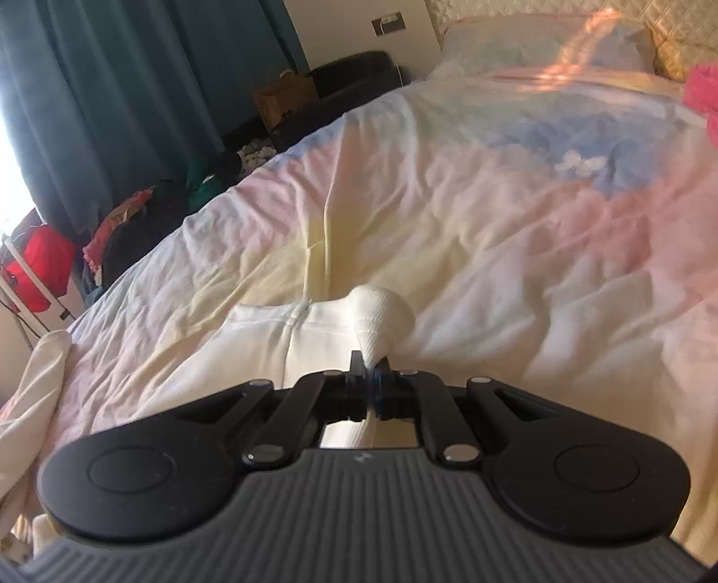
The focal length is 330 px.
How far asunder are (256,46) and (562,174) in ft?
5.498

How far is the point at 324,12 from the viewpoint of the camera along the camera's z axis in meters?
1.229

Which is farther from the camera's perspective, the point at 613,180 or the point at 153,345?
the point at 153,345

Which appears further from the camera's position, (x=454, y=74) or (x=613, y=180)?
(x=454, y=74)

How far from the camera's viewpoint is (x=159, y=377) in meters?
0.288

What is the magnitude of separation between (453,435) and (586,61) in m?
0.832

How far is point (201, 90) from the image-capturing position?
1.249m

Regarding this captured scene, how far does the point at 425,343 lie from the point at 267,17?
6.145 ft

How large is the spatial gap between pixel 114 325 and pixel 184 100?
1.292 m

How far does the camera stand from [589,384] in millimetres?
167

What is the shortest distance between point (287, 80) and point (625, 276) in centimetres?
154.3

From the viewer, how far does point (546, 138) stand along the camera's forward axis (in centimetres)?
39.3

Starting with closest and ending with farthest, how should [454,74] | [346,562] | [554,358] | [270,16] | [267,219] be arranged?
[346,562]
[554,358]
[267,219]
[454,74]
[270,16]

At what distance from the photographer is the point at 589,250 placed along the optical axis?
0.240m

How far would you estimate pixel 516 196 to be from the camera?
1.074ft

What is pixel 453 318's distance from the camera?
247 mm

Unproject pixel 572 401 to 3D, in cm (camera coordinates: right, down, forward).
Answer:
(12.5, 7.3, 16.6)

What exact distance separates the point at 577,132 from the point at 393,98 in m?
0.461

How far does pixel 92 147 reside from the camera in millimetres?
984

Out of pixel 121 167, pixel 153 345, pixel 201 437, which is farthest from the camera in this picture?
pixel 121 167

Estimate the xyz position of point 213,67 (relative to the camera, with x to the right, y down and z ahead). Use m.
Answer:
(-0.733, -1.023, 1.244)

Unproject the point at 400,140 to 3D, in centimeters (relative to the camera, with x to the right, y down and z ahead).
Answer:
(5.5, -23.2, 52.1)
